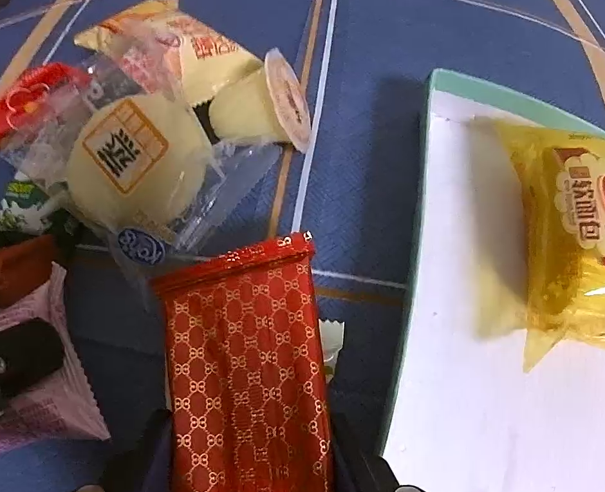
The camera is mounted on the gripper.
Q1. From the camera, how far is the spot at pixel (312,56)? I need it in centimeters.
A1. Depth: 19.8 cm.

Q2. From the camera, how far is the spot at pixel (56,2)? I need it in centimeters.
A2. Depth: 26.7 cm.

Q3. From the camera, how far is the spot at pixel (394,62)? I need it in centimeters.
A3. Depth: 19.6 cm.

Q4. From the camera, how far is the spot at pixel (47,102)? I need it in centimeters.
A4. Depth: 12.9 cm.

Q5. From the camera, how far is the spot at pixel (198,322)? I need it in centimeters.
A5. Depth: 10.7 cm.

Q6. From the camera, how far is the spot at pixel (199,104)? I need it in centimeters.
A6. Depth: 16.6 cm.

